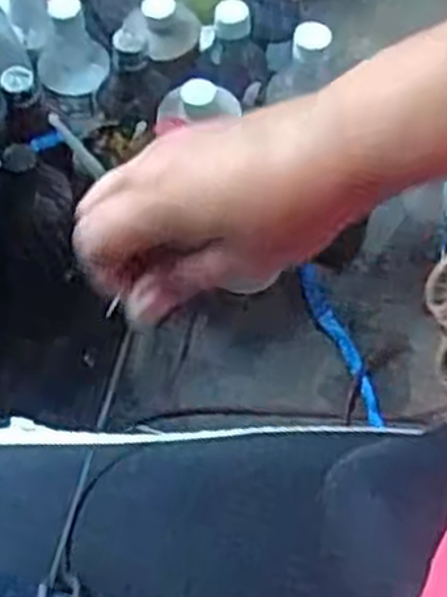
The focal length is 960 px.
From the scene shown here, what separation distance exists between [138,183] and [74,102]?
525 mm

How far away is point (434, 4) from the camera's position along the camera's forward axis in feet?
3.603

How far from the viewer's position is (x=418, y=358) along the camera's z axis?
87.6 centimetres

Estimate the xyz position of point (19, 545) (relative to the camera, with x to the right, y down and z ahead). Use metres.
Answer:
(-0.075, 0.090, 0.349)

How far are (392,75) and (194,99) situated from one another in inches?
18.41

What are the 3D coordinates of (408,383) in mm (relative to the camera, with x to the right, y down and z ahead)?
(164, 76, 863)

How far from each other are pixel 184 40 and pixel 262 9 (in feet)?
0.273

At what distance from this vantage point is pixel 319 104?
369 mm

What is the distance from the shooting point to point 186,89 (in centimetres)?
81.4

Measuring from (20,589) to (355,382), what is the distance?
0.551 meters

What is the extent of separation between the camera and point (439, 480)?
351 millimetres

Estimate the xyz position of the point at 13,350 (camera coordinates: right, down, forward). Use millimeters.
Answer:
(-188, 47, 853)

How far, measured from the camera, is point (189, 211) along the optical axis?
0.374 meters

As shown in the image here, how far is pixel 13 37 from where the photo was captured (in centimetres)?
87.9

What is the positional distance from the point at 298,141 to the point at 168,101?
1.667 feet

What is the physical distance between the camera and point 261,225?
375 mm

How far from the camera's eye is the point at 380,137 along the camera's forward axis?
36.1 centimetres

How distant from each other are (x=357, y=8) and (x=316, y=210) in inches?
29.95
